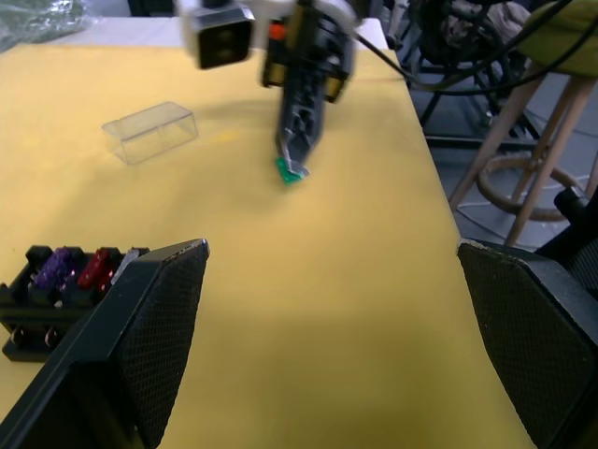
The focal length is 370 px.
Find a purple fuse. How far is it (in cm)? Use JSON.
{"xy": [59, 266], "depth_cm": 15.8}
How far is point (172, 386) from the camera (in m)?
0.076
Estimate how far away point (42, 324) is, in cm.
15.0
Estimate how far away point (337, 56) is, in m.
0.262
